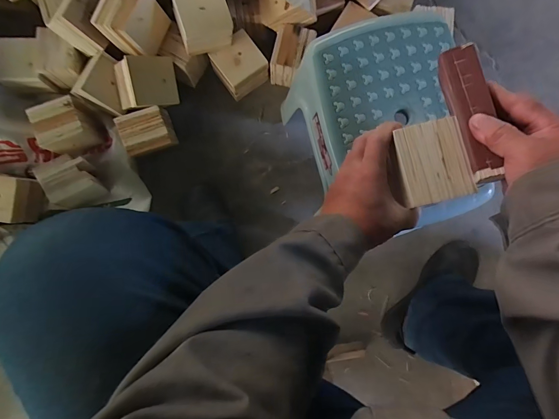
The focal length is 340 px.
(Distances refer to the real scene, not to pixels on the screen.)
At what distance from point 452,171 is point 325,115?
0.192 m

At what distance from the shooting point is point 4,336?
0.787 feet

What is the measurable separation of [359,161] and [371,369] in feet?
1.863

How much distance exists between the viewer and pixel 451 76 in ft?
1.214

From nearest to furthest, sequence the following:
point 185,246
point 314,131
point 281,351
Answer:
1. point 281,351
2. point 185,246
3. point 314,131

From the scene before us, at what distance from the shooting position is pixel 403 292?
761 millimetres

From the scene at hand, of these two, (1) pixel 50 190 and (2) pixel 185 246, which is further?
(1) pixel 50 190

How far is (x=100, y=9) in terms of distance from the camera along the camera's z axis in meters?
0.658

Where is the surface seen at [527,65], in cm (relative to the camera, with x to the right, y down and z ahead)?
(59.2, -34.5, 80.0)

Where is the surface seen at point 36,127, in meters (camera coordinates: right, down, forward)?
(-0.512, -0.173, 0.707)

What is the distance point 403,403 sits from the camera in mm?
744

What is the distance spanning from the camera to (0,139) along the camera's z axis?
0.771 meters

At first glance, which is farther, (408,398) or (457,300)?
(408,398)

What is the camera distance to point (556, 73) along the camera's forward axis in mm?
816

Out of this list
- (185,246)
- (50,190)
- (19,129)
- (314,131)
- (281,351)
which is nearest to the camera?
(281,351)

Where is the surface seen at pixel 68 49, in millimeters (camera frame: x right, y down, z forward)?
(-459, -349, 731)

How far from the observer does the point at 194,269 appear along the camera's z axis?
0.338m

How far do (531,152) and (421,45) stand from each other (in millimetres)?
259

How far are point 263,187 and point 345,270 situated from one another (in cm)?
46.9

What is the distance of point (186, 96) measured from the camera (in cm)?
79.1

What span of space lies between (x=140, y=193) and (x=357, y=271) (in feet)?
1.731

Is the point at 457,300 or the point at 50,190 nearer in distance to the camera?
the point at 457,300

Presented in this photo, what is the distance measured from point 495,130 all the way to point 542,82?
672mm
